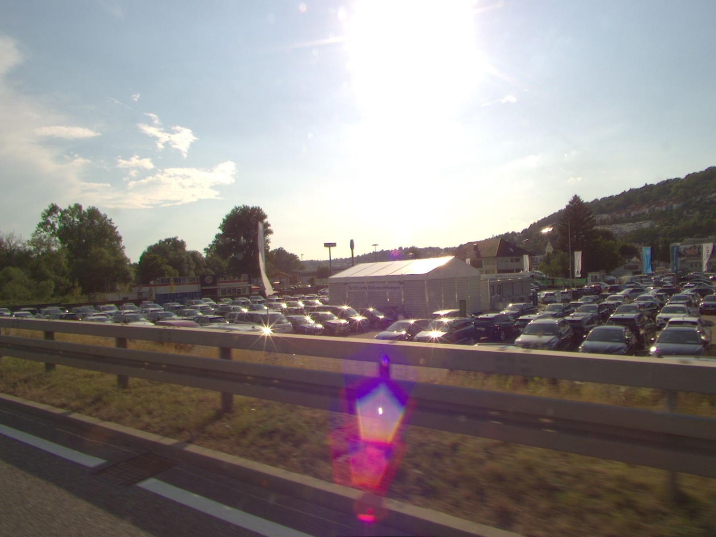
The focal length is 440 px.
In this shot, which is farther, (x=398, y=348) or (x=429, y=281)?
(x=429, y=281)

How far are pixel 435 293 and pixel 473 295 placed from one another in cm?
729

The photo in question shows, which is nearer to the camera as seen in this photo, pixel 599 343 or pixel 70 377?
pixel 70 377

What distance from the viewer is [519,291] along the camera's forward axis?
2102 inches

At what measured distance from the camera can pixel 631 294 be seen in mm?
53785

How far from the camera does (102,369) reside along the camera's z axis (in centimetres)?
547

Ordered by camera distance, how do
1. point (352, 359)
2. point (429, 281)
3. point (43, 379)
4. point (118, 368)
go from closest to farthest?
point (118, 368), point (43, 379), point (352, 359), point (429, 281)

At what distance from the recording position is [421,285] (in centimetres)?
3713

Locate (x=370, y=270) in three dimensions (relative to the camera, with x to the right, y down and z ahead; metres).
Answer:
(1.30, 0.23, 44.69)

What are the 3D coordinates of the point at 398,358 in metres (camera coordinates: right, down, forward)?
(2.05, 4.30, 21.66)

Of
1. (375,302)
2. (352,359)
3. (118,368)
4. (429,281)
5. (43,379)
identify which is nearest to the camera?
(118,368)

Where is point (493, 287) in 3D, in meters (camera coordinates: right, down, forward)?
(15.26, 2.05, 48.39)

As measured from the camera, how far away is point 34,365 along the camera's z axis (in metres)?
7.64

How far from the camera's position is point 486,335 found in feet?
81.9

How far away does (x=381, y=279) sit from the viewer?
40.1 m

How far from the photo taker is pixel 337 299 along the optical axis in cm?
4386

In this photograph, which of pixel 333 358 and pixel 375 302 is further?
pixel 375 302

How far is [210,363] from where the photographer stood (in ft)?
23.5

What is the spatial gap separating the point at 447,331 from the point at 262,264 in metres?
10.6

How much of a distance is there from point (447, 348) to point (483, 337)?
16.0 ft

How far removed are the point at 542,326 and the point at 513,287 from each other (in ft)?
113

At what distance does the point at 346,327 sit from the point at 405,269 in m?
12.9

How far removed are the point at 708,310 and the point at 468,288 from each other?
19.9 meters
